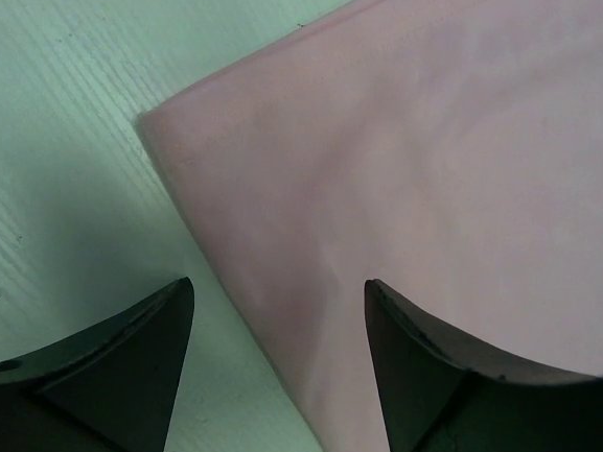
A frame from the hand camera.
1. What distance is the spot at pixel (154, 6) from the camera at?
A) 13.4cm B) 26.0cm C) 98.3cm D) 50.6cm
A)
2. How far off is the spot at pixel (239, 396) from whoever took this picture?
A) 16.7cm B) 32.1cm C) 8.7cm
A)
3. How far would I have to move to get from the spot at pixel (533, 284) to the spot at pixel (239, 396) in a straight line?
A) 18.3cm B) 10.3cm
A)
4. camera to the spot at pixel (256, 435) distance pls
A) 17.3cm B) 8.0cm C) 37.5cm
A)
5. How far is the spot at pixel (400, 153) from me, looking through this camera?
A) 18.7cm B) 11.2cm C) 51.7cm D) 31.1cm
A)
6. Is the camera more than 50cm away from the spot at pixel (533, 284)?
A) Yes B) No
B)
